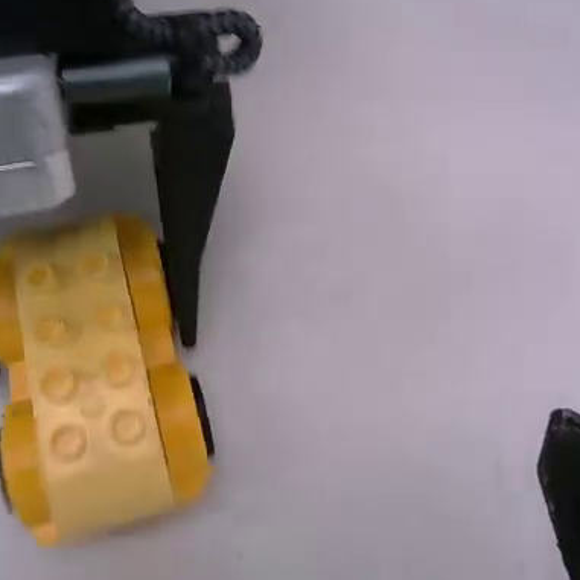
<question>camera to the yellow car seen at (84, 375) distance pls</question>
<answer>The depth is 6.5 in.</answer>
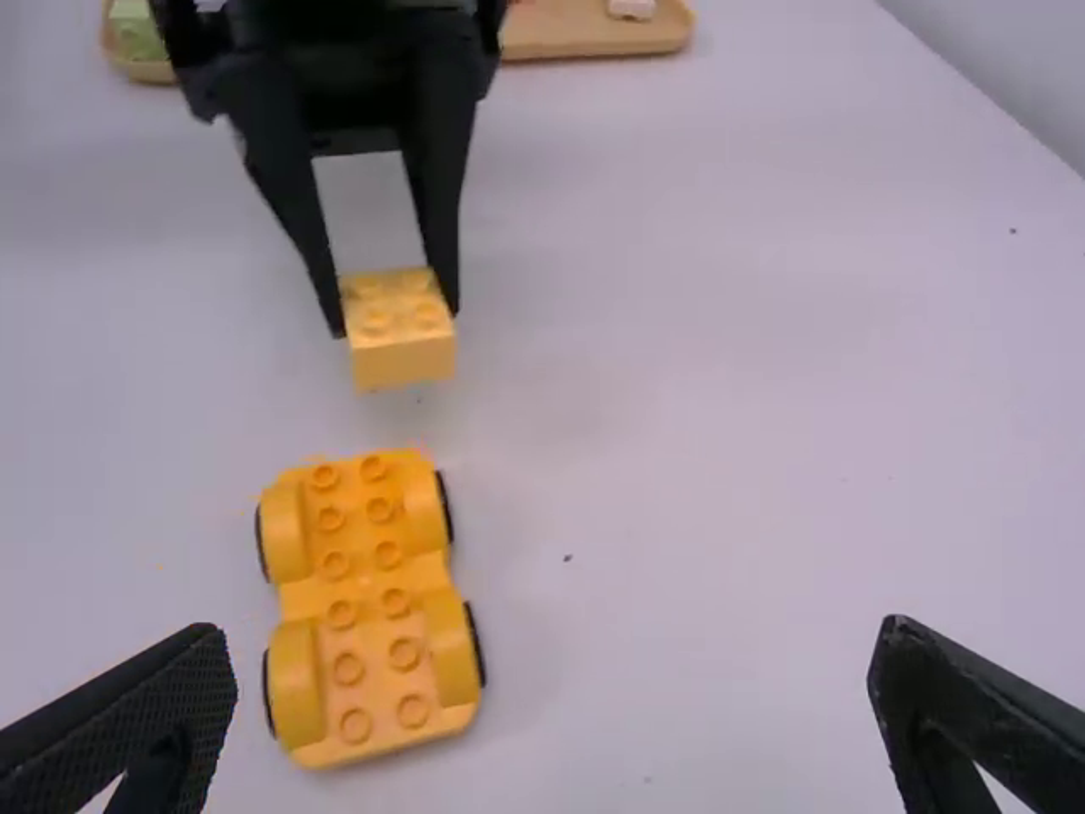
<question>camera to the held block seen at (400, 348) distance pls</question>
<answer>The depth is 7.8 in.</answer>
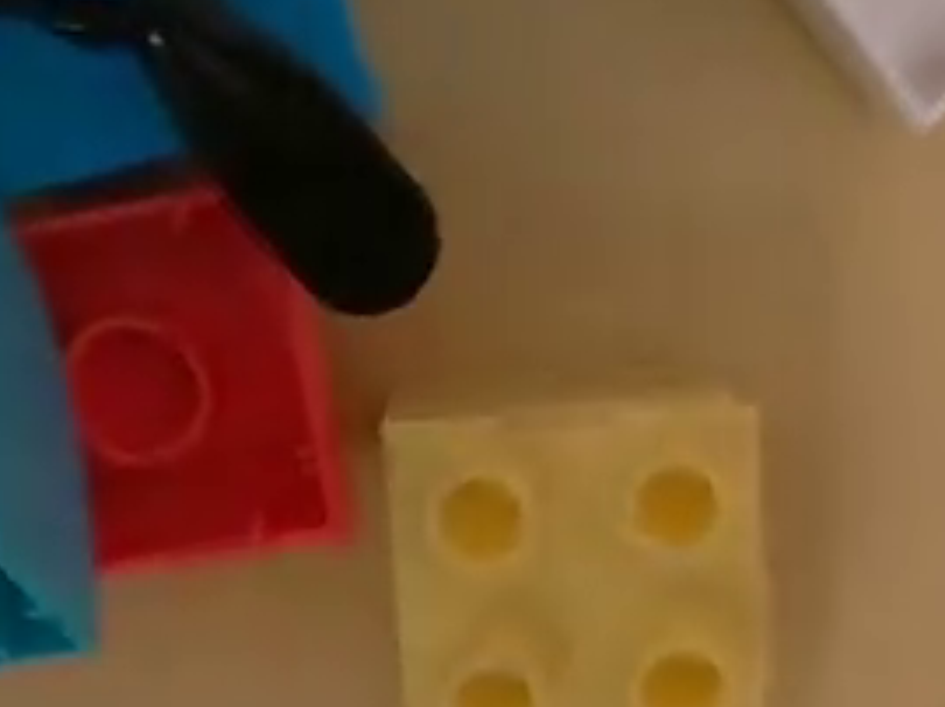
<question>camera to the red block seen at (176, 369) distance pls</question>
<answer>The depth is 4.8 in.</answer>
